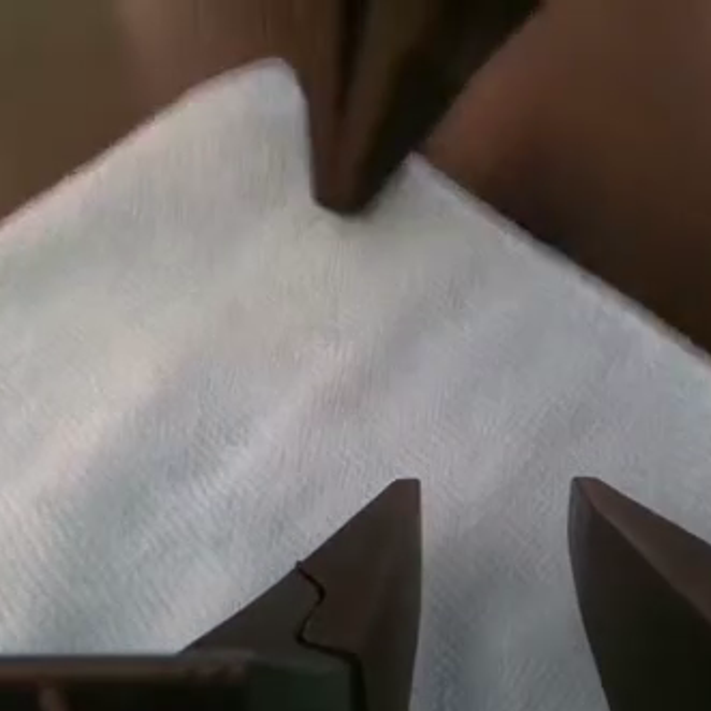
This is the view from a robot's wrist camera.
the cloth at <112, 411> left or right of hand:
left
